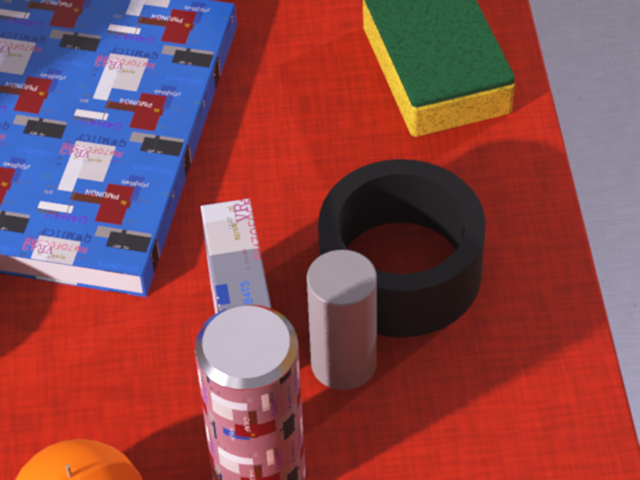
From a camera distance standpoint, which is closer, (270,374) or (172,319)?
(270,374)

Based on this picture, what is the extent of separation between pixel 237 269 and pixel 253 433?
11.6 centimetres

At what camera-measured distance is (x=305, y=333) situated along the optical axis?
42.97 inches

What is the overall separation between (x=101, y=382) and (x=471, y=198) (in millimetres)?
248

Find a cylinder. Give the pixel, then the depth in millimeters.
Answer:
[342,319], 1008 millimeters

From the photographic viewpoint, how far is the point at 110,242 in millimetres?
1110

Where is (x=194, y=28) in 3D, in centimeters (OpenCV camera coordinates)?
(-8.5, -14.3, 122.1)

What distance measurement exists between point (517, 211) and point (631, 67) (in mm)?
1365

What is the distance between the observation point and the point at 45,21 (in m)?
1.228

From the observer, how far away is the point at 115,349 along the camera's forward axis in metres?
1.088

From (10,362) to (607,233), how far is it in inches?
52.13

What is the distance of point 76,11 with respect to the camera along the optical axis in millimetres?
1233

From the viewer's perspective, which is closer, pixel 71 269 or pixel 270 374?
pixel 270 374

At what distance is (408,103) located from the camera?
116.9cm

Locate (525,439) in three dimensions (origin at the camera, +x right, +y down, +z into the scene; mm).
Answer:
(119, 115, 1042)

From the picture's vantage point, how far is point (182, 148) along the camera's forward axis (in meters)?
1.156

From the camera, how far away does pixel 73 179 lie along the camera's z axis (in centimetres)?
114.2

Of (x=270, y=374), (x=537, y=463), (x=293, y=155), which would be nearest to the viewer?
(x=270, y=374)
